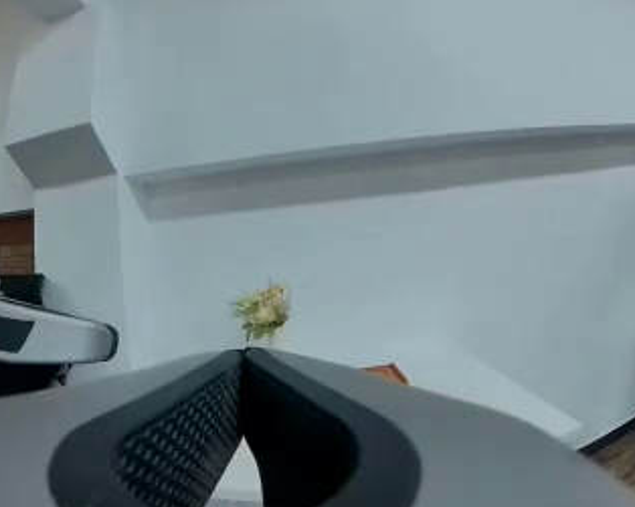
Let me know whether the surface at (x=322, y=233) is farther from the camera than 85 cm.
yes
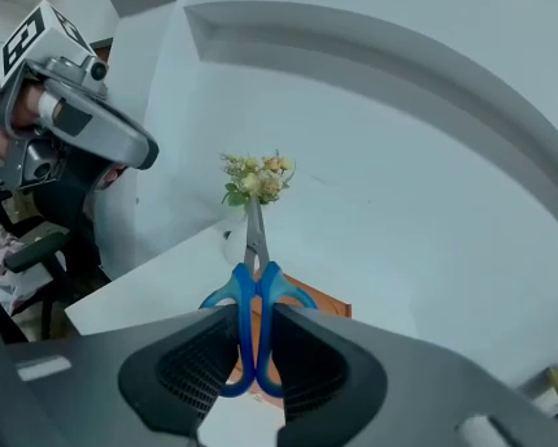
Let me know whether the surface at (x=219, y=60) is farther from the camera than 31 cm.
yes
